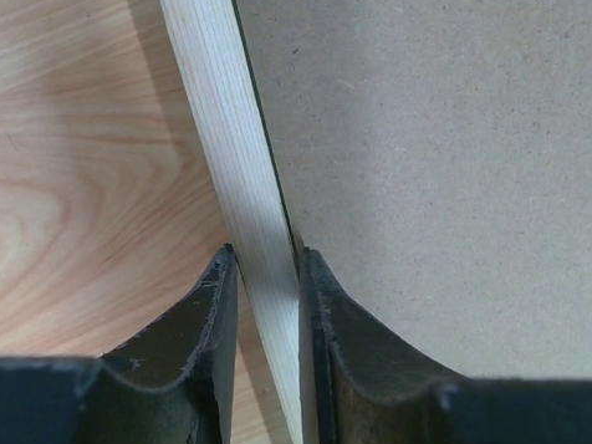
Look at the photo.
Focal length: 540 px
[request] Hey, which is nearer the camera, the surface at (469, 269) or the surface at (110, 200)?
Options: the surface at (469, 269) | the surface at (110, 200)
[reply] the surface at (110, 200)
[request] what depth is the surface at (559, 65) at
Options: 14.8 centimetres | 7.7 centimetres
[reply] 14.8 centimetres
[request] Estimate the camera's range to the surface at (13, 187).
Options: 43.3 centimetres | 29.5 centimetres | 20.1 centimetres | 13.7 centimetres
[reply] 13.7 centimetres
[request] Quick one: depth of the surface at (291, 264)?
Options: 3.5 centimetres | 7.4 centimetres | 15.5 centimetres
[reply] 15.5 centimetres
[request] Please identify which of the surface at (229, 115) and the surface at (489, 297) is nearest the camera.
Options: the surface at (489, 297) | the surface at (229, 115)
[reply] the surface at (229, 115)
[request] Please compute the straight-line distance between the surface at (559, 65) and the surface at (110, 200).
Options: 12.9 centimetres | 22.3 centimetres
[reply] 12.9 centimetres
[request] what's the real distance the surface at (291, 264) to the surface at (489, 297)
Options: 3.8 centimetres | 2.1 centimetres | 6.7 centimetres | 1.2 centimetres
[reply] 6.7 centimetres
